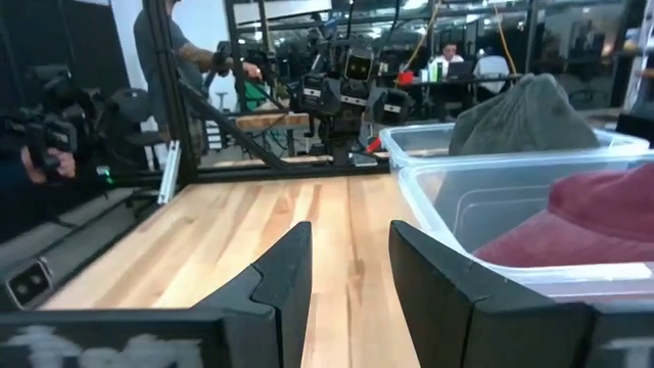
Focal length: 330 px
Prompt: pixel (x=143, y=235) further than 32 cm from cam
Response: yes

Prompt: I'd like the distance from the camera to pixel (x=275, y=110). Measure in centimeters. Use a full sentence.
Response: Pixel (x=275, y=110) is at a depth of 189.3 cm.

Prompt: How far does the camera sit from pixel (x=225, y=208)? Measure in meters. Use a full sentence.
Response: Along the camera's viewing axis, pixel (x=225, y=208) is 0.638 m out.

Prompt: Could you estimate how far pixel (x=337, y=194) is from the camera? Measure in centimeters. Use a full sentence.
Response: Pixel (x=337, y=194) is at a depth of 66.0 cm.

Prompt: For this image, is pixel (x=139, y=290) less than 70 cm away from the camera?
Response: yes

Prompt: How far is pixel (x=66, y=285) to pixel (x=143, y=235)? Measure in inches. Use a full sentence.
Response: Taking depth into account, pixel (x=66, y=285) and pixel (x=143, y=235) are 5.4 in apart.

